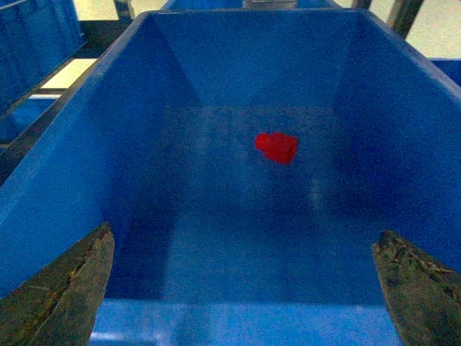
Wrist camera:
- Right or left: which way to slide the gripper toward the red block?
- right
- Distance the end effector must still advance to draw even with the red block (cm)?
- 33.1 cm
